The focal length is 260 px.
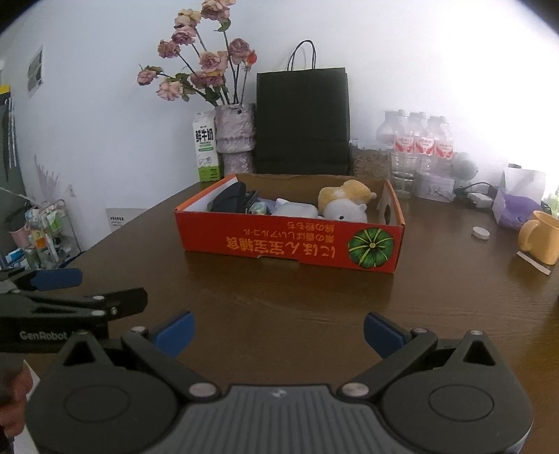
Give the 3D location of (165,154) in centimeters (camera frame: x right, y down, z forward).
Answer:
(-46.5, -39.9, 93.3)

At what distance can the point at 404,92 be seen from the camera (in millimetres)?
583

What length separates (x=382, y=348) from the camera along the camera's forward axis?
0.10m

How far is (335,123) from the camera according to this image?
1.962ft

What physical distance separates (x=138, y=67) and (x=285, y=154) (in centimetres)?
78.8

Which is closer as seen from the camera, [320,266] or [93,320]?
[93,320]

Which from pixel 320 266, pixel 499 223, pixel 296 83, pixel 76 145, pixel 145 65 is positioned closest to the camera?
pixel 320 266

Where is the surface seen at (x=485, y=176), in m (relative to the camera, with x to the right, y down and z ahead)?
(0.650, -0.239, 0.605)

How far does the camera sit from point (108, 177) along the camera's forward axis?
1.10 meters

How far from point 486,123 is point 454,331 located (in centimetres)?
70.9

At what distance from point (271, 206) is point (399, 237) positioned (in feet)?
0.79

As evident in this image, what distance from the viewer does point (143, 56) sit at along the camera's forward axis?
72.6 centimetres

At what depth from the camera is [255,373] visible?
8.47 inches

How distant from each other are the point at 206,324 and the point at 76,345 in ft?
0.70

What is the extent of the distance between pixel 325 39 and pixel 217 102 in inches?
15.17

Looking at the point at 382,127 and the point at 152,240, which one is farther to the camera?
the point at 382,127

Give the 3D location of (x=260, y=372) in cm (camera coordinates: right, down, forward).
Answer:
(-1.8, 10.8, 21.6)

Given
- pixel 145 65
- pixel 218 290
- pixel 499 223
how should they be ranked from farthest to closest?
pixel 145 65 → pixel 499 223 → pixel 218 290

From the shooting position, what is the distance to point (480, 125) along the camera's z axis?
53.6 centimetres

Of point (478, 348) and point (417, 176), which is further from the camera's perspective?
point (417, 176)

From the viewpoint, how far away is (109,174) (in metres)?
1.08

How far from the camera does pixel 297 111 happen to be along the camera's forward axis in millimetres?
620

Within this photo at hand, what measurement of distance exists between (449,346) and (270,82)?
0.73 metres
